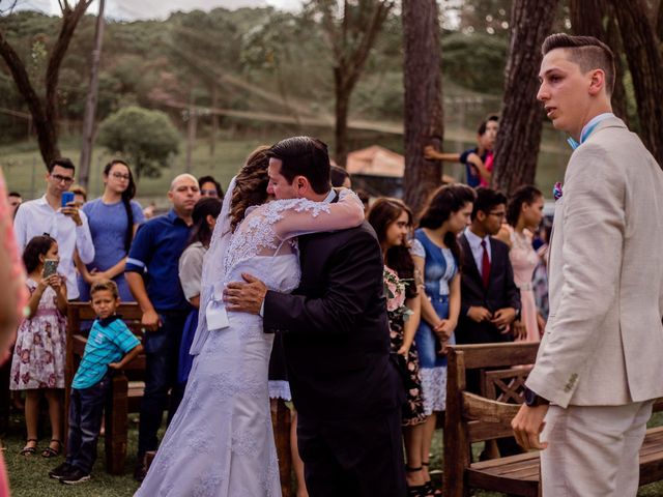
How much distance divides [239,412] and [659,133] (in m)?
6.28

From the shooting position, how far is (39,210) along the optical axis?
8.01 m

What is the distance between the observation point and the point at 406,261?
671 centimetres

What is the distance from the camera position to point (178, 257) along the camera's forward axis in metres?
7.07

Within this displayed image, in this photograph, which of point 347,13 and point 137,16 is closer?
point 347,13

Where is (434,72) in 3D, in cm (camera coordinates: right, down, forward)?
(123, -209, 1141)

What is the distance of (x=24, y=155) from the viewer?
1191cm

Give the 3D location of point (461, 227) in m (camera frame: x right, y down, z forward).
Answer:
(0.98, -0.16, 7.22)

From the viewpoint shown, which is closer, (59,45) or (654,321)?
(654,321)

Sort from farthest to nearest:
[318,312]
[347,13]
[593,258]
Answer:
[347,13] > [318,312] > [593,258]

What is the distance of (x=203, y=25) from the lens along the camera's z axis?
122 feet

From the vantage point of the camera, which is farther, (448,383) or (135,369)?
(135,369)

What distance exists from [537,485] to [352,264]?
1.66 metres

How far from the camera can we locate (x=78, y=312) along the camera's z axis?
23.5ft

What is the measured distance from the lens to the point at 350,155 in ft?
90.0

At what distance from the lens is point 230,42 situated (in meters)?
36.3

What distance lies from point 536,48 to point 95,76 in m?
7.36

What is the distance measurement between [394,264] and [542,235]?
10501 mm

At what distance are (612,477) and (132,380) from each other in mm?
5283

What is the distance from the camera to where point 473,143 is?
23234 mm

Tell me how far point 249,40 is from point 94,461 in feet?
83.9

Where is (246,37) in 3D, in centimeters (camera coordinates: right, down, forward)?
(-280, -690, 3142)

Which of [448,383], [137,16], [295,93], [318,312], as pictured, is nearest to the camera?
[318,312]
